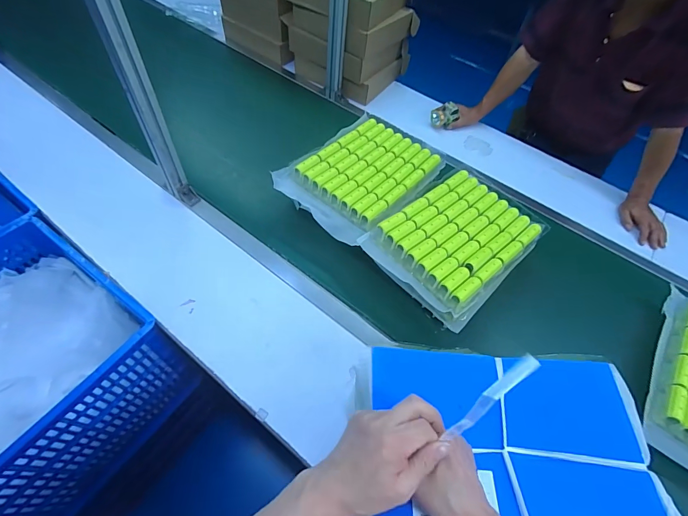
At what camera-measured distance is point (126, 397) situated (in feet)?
2.66

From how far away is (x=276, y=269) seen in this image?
847mm

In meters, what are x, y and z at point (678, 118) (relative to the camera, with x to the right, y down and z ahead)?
(0.900, -0.377, 0.946)

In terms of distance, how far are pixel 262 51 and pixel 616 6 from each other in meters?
1.16

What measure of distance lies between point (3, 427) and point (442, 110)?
4.696ft

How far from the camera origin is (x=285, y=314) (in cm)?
79.4

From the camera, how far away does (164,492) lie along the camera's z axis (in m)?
1.18

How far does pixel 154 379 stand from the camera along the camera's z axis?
0.87 metres

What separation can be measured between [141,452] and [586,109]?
5.891 ft

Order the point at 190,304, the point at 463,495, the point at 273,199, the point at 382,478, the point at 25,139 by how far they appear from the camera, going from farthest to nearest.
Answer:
the point at 25,139
the point at 273,199
the point at 190,304
the point at 463,495
the point at 382,478

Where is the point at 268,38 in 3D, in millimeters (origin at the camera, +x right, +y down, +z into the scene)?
(-295, -857, 1369)

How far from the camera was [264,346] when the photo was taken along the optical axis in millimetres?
756

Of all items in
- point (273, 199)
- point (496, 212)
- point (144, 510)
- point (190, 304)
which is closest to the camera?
point (190, 304)

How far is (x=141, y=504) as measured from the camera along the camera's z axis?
3.783 ft

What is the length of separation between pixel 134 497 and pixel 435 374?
3.961 feet

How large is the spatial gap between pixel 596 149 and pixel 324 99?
95.9 centimetres

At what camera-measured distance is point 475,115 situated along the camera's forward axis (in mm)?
1251

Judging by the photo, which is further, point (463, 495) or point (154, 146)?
point (154, 146)

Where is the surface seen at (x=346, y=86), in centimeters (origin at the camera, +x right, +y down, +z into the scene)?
(1.0, -60.9, 124.6)

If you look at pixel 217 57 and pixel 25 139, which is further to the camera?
pixel 25 139

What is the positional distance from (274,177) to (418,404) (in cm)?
69.3

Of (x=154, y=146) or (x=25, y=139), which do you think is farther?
(x=25, y=139)

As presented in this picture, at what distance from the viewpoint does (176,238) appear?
0.89 metres
